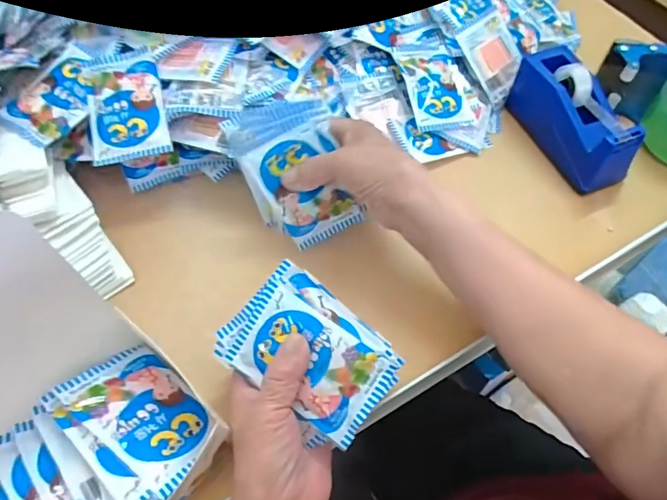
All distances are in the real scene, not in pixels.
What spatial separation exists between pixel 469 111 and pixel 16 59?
0.43 metres

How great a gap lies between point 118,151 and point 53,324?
7.39 inches

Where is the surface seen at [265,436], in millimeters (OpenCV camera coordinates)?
(-41, 116, 296)

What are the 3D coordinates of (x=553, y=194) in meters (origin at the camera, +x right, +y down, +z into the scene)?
(0.231, -0.059, 0.474)

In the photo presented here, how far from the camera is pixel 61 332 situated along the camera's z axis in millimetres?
311

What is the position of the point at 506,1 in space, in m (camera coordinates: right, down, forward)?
(0.206, -0.294, 0.547)

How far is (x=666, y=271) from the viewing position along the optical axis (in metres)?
0.97

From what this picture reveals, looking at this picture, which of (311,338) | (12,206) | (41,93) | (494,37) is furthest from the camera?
(494,37)

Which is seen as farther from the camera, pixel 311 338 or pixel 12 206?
pixel 12 206

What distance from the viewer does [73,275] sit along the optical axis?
0.962ft

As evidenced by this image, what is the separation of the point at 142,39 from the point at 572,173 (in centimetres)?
44.2

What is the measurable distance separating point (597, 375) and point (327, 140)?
270mm

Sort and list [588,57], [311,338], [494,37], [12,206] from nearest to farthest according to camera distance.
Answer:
1. [311,338]
2. [12,206]
3. [494,37]
4. [588,57]

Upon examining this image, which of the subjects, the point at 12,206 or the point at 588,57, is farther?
the point at 588,57

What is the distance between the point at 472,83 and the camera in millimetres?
530

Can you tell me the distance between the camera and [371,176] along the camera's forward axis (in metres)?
0.36

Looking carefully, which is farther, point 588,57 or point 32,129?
point 588,57

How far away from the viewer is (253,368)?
32.8cm

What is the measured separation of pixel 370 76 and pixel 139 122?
0.798 ft

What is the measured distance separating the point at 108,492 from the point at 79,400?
63mm

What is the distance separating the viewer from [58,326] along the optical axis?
0.31 m

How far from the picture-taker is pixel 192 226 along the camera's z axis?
0.48 m

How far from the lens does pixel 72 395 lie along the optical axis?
0.33 metres
